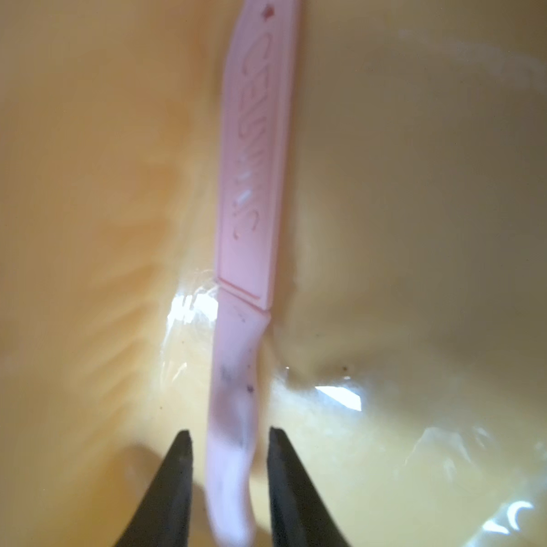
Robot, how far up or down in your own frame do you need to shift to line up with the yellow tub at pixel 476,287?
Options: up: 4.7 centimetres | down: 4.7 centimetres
up: 4.7 centimetres
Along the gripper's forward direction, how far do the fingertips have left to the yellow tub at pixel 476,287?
1.0 centimetres
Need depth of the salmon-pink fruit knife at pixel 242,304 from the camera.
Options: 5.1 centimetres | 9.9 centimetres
9.9 centimetres
